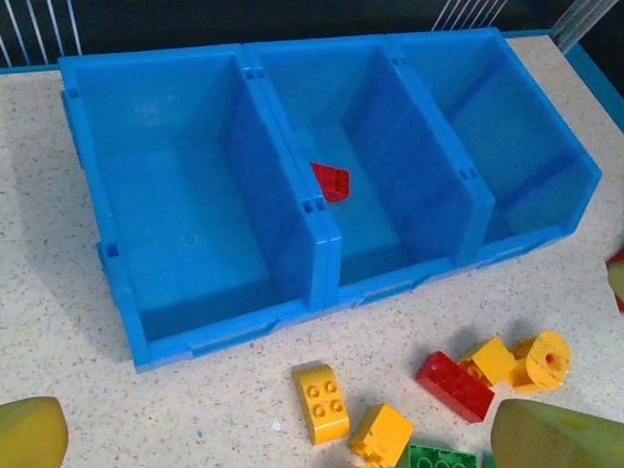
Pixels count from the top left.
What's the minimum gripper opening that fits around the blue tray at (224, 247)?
The estimated width of the blue tray at (224, 247) is 9.7 in.
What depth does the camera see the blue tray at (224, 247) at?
The estimated depth of the blue tray at (224, 247) from the camera is 16.3 in.
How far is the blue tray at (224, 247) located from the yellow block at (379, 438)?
The yellow block at (379, 438) lies at a distance from the blue tray at (224, 247) of about 8.5 in.
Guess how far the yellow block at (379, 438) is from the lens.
Along the camera's viewing axis, the yellow block at (379, 438) is 13.5 in out.
